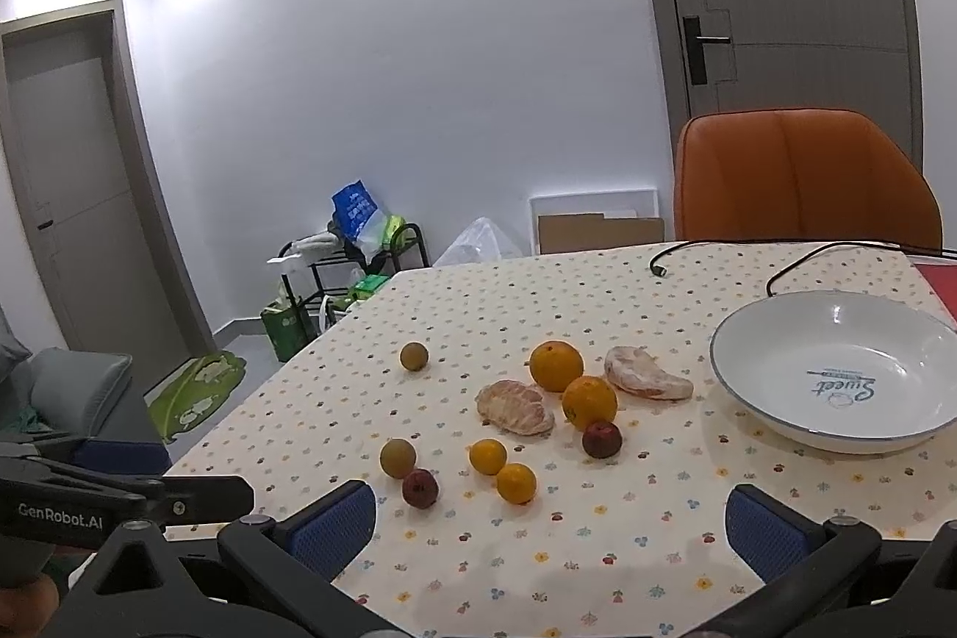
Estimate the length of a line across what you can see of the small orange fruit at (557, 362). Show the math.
True size ≈ 4.0 cm
Endpoints: (535, 382), (574, 348)
Size in pixels = √((574 − 535)² + (382 − 348)²) = 52 px
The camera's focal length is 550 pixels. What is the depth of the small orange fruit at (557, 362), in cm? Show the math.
Distance = focal length × true size / size in pixels = 550 × 4.0 / 52 = 42.3 cm
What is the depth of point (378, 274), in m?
2.090
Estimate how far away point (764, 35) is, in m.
1.428
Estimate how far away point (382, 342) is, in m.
0.580
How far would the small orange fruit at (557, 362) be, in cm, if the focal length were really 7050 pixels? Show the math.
Distance = focal length × true size / size in pixels = 7050 × 4.0 / 52 = 542.3 cm
